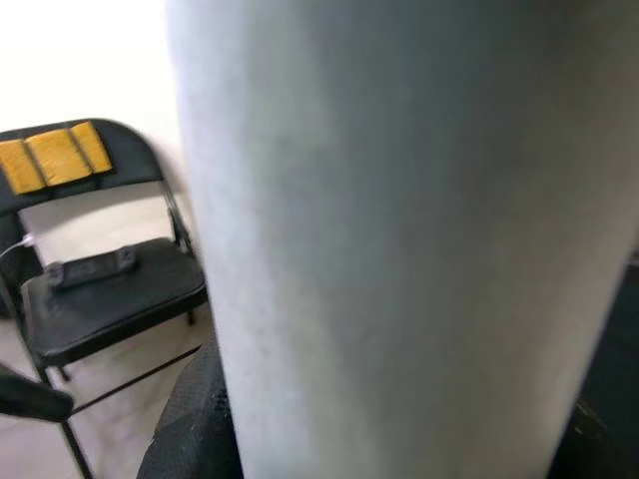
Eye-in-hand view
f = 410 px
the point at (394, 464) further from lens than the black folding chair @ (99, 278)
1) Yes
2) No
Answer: 2
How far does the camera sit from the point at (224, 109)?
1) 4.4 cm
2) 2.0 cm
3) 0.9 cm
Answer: 1
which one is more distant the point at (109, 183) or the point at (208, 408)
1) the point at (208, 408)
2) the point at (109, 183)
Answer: 2
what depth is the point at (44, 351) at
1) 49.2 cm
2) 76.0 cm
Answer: 2
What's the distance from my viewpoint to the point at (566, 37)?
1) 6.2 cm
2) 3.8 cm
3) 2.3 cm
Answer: 2
